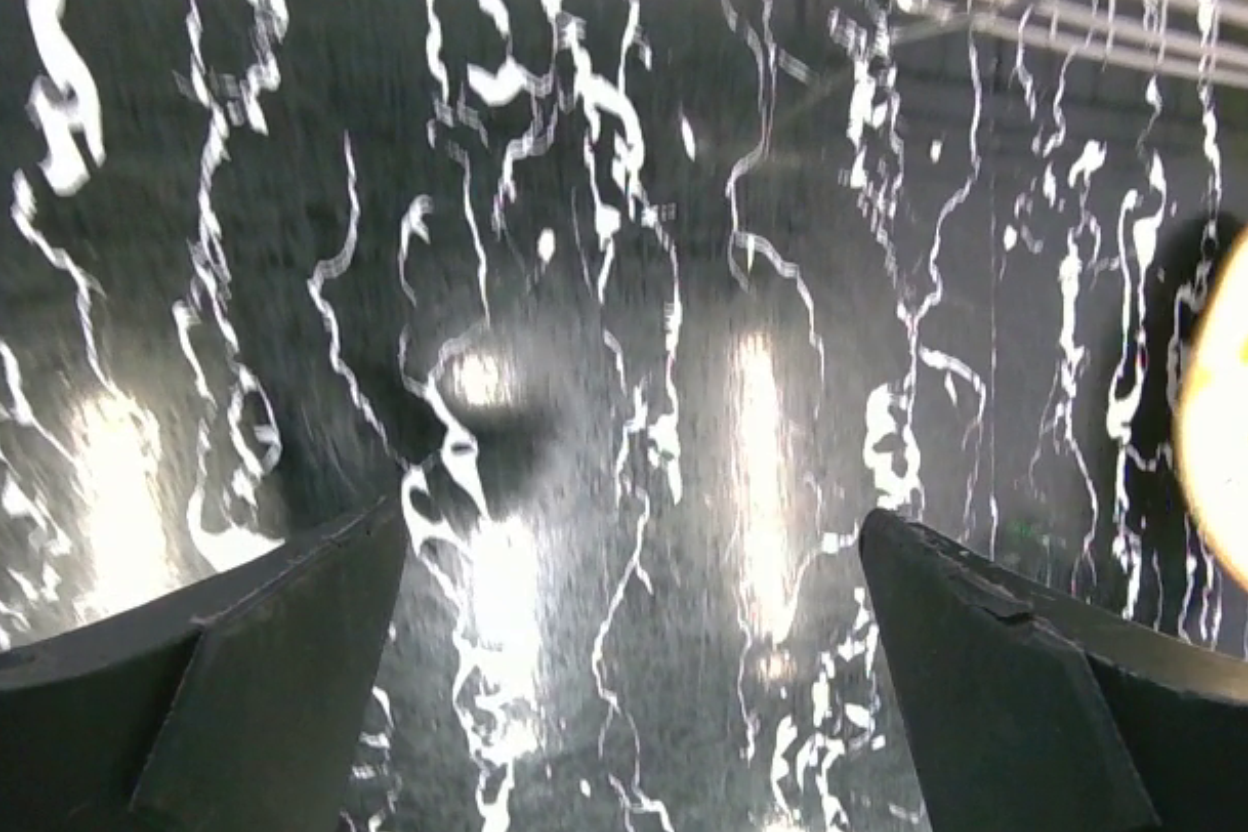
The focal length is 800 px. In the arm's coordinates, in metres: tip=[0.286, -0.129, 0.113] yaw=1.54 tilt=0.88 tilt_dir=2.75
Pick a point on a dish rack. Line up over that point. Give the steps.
Dish rack: pixel (1185, 1)
Going straight down, the gripper lands at: (505, 468)
Gap right in the picture ≈ 0.293 m
Gap up in the picture ≈ 0.191 m
Picture right, in the arm's axes = (cos(yaw), sin(yaw)) = (cos(1.54), sin(1.54)) = (0.031, 1.000)
Picture up, in the arm's axes = (-sin(yaw), cos(yaw)) = (-1.000, 0.031)
Move = gap right × picture right + gap up × picture up = 0.293 × (0.031, 1.000) + 0.191 × (-1.000, 0.031) = (-0.182, 0.299) m
Target = tip + move = (0.286, -0.129) + (-0.182, 0.299) = (0.104, 0.170) m
Distance to move = √((-0.182)² + 0.299²) = 0.350 m
Already lined up (within 0.02 m)? 0.350 ≥ 0.02, so no
